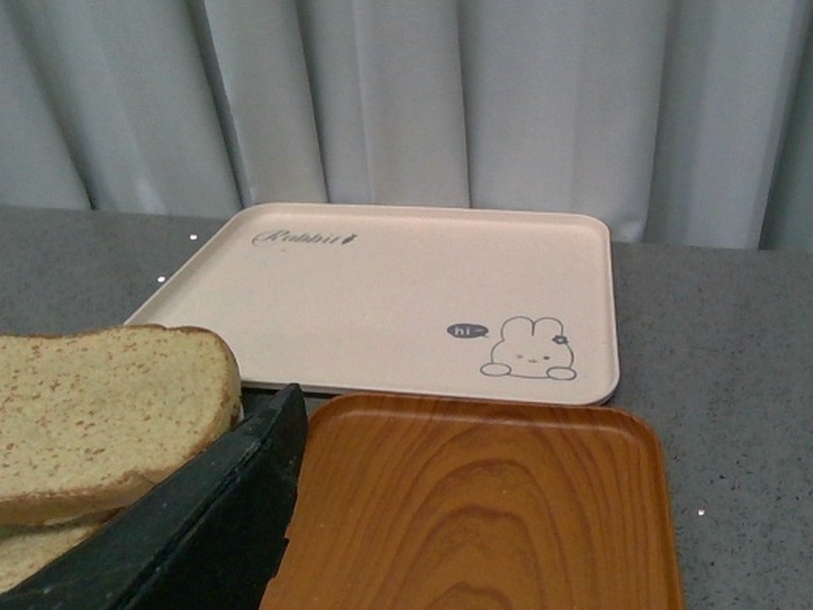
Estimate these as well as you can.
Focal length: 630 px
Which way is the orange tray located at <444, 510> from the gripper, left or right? Left.
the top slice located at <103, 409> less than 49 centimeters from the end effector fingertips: Yes.
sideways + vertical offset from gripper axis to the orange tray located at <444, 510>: 3.9 centimeters left; 22.9 centimeters down.
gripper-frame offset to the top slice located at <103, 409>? 21.8 centimeters left; 16.2 centimeters down; 16.6 centimeters forward.
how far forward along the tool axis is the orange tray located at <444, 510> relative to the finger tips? 15.7 centimeters.
